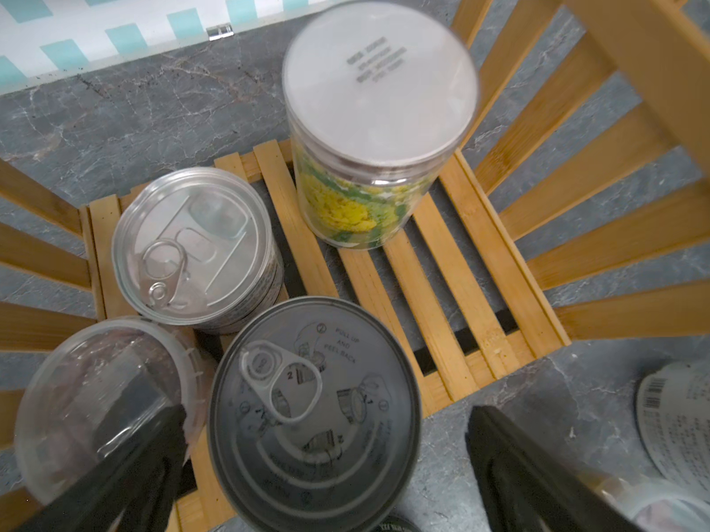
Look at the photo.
offset from gripper axis to the back can located at (192, 244) (centimetres; count left and up as positive) ... [+6.4, +2.8]
the shelf jar located at (376, 106) vertical offset from gripper line, tool frame (centimetres; count up as positive) ... +8.5
axial distance tip to the shelf cup located at (100, 405) (centimetres) ... 2.0
the shelf jar located at (376, 106) forward separation from the gripper tips along the gripper's axis (centimetres) ... 7.4
the shelf jar located at (376, 106) left-right relation to gripper ... right
